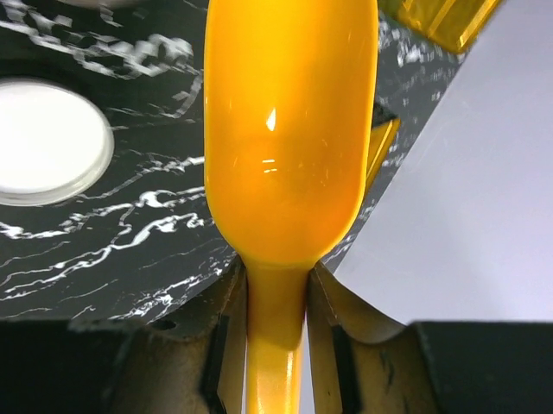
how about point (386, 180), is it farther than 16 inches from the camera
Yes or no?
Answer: yes
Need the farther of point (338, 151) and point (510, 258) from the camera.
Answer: point (510, 258)
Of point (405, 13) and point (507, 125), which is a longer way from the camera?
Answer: point (507, 125)
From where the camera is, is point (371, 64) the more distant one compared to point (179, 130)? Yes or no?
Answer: no
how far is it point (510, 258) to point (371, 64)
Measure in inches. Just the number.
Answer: 23.8
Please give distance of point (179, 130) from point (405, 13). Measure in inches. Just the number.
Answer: 8.0
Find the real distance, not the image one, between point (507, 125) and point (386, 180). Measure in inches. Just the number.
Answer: 8.9
